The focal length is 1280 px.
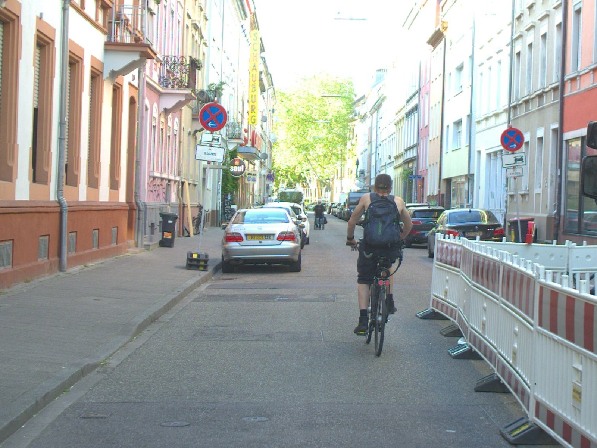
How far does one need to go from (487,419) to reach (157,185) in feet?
83.9

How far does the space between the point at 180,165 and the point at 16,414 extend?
105 feet

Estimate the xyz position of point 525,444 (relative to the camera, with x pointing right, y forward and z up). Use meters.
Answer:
(1.41, 7.91, -1.35)

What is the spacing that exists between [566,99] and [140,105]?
50.4 ft

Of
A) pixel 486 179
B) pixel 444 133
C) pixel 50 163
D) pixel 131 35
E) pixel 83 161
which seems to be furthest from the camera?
pixel 444 133

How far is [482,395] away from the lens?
33.0 feet

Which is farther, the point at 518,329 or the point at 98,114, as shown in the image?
the point at 98,114

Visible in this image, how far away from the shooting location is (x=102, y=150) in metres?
26.1

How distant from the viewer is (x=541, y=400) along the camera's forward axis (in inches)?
320

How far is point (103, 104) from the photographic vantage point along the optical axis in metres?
26.0

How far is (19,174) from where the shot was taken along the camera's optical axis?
1840cm

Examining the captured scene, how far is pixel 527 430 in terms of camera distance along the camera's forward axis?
26.5 feet

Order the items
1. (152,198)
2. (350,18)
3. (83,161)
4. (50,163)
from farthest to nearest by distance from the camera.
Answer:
1. (350,18)
2. (152,198)
3. (83,161)
4. (50,163)

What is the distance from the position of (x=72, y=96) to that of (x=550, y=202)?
23246 mm

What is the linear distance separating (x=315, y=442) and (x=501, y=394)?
2450 mm

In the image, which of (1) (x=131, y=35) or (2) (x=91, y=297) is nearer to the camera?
(2) (x=91, y=297)

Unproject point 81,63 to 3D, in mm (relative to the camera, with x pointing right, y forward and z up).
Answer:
(-3968, 23392, 2904)

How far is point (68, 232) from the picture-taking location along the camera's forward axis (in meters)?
21.7

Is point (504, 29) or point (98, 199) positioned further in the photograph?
point (504, 29)

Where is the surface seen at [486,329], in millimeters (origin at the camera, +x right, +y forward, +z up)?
(1751, 11899, -975)

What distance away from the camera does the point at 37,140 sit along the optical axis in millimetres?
19165

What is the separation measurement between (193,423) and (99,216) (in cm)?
1620

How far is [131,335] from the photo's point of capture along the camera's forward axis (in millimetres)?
14072
